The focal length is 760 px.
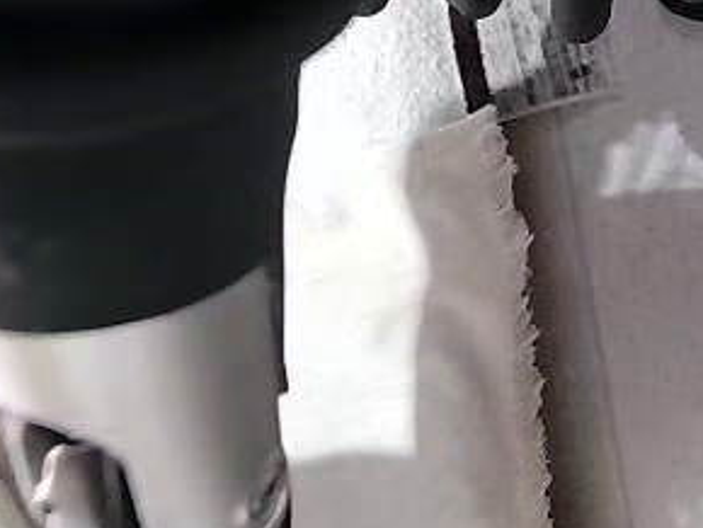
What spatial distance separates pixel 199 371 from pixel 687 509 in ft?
2.317

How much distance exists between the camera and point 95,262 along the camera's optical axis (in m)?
0.069

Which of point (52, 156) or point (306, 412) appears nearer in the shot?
point (52, 156)

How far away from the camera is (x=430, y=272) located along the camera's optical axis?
1.641 feet

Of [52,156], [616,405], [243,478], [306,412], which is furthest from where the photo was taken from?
[616,405]

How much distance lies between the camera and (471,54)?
546 millimetres

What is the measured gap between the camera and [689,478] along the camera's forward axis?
66.3 centimetres

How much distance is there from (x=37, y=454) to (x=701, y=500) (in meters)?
0.705

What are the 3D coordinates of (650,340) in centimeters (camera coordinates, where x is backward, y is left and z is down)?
(-64.0, -25.9, 6.8)

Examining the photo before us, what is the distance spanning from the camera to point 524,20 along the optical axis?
601 millimetres

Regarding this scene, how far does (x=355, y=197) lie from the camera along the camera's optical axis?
483 mm

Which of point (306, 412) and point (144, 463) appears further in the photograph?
point (306, 412)

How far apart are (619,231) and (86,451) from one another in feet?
1.969

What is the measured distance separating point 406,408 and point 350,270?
0.310 ft

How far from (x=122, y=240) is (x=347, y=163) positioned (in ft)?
1.380

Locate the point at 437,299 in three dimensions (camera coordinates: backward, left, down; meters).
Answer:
(-0.502, -0.057, 0.023)

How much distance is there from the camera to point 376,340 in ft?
1.608

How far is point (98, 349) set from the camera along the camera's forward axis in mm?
73

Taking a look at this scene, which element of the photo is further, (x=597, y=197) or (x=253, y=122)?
(x=597, y=197)

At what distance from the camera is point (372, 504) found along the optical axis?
48.7 cm

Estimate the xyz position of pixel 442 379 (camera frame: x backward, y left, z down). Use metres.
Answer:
(-0.499, -0.060, 0.075)

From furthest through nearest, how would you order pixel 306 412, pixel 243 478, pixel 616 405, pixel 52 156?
1. pixel 616 405
2. pixel 306 412
3. pixel 243 478
4. pixel 52 156

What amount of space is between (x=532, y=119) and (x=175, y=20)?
23.30 inches
